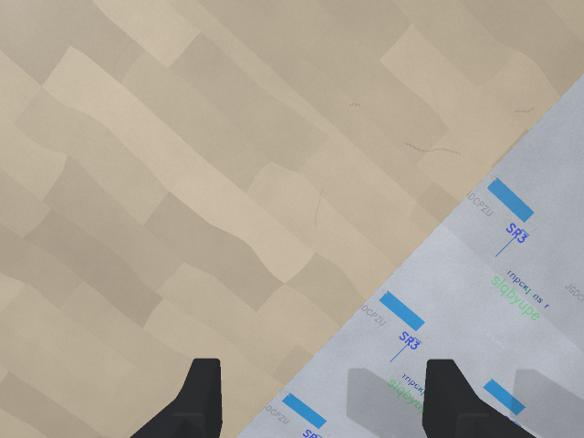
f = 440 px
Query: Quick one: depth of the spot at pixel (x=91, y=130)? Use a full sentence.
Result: Along the camera's viewing axis, the spot at pixel (x=91, y=130) is 0.169 m out.
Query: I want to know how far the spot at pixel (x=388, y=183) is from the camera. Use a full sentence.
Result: By my estimate, the spot at pixel (x=388, y=183) is 0.174 m from the camera.
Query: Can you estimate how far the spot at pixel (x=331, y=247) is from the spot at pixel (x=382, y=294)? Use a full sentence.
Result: The distance of the spot at pixel (x=382, y=294) from the spot at pixel (x=331, y=247) is about 0.029 m.
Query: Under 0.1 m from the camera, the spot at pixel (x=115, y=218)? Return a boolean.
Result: False
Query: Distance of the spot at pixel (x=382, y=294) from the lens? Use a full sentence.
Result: Looking through the camera, the spot at pixel (x=382, y=294) is about 0.184 m away.
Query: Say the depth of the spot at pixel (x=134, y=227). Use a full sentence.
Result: The scene depth at the spot at pixel (x=134, y=227) is 0.177 m.
